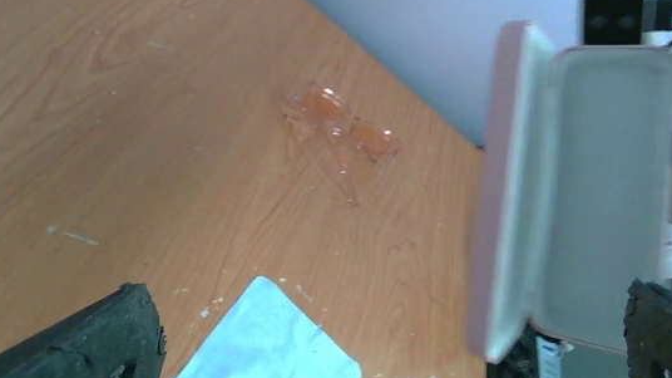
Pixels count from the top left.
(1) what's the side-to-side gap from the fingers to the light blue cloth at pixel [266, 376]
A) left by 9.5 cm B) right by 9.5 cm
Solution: A
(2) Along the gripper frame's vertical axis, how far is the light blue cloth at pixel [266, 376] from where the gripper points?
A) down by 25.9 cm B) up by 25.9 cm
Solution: A
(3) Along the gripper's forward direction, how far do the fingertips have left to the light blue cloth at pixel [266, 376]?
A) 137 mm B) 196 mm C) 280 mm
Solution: B
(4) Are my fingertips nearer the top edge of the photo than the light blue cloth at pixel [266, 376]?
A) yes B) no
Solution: A
